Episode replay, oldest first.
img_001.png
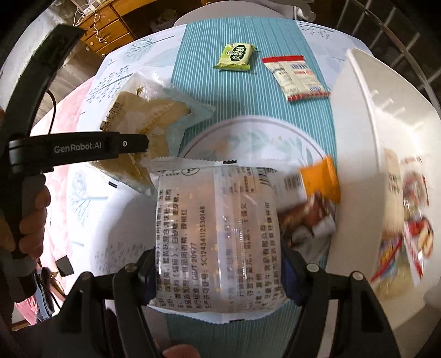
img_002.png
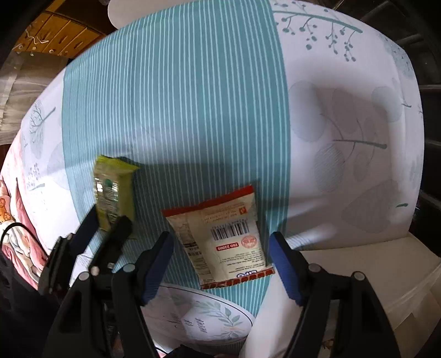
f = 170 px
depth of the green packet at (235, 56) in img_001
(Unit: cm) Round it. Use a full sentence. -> The camera sees the green packet at (235, 56) in img_001 at a depth of 18 centimetres.
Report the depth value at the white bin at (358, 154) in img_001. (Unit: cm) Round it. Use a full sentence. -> The distance between the lens and the white bin at (358, 154) in img_001 is 11 centimetres.
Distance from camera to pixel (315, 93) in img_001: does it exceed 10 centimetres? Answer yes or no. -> Yes
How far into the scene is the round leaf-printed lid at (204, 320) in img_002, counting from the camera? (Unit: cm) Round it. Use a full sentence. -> The range from the camera to the round leaf-printed lid at (204, 320) in img_002 is 19 centimetres.
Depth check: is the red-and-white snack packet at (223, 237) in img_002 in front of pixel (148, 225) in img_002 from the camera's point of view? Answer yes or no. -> Yes
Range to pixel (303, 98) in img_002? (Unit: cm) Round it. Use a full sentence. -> Relative to the camera, pixel (303, 98) in img_002 sits at a depth of 10 centimetres.
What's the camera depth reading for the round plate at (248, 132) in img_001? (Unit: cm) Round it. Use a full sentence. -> The camera is separated from the round plate at (248, 132) in img_001 by 18 centimetres.
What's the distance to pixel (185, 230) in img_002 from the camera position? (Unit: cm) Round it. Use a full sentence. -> By my estimate, pixel (185, 230) in img_002 is 12 centimetres from the camera.
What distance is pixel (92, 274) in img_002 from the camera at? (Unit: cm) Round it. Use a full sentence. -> Pixel (92, 274) in img_002 lies at roughly 7 centimetres from the camera.
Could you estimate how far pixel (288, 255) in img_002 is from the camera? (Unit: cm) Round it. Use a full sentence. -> The range from the camera to pixel (288, 255) in img_002 is 9 centimetres.
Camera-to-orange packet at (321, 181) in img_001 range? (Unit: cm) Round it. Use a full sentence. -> The distance between the camera and the orange packet at (321, 181) in img_001 comes out to 15 centimetres.
